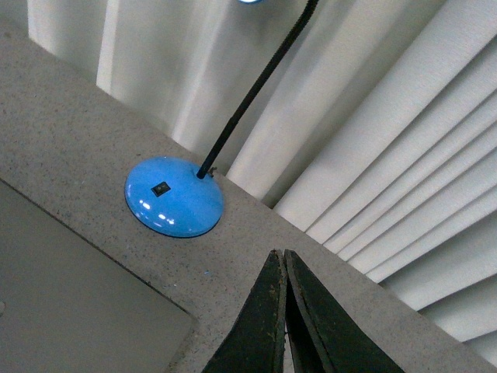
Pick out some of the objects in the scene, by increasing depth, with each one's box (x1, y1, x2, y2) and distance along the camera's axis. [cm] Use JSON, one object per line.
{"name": "gray flat panel", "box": [0, 182, 192, 373], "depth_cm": 28.6}
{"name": "white curtain", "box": [0, 0, 497, 365], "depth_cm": 37.6}
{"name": "blue desk lamp", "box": [125, 0, 318, 238], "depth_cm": 40.9}

